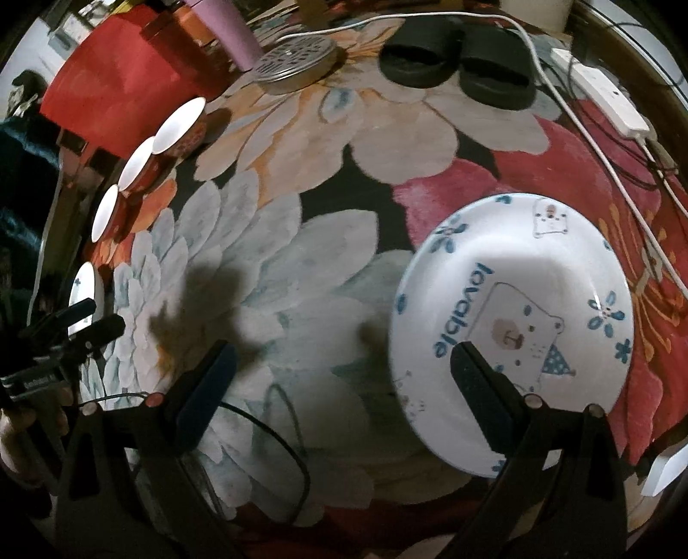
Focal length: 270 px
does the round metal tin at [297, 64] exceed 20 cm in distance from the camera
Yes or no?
yes
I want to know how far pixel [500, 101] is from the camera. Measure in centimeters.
about 20.1 cm
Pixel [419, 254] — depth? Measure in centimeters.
about 15.0 cm
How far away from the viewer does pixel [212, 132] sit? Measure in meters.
about 0.338 m
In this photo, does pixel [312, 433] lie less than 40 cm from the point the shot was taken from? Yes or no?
yes
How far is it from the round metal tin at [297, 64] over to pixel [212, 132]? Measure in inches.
about 6.6 in
